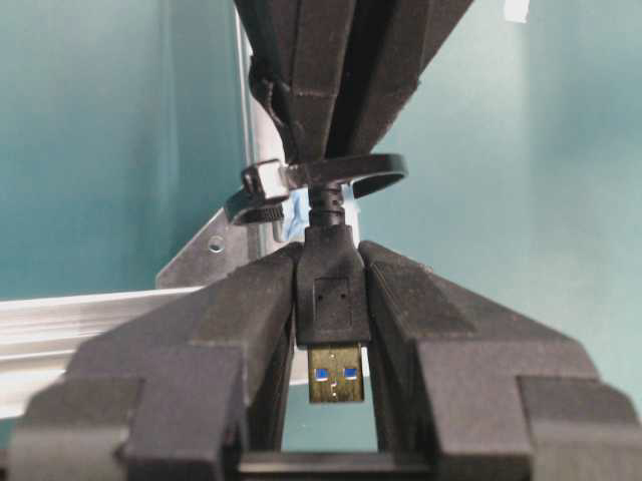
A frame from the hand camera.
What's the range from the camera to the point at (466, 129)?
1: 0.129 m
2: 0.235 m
2
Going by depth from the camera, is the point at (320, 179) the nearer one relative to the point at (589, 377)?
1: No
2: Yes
1
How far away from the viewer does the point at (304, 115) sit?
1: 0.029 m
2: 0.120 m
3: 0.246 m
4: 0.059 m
2
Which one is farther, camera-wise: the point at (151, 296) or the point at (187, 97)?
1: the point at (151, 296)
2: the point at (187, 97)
2
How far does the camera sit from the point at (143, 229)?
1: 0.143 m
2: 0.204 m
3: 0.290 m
2
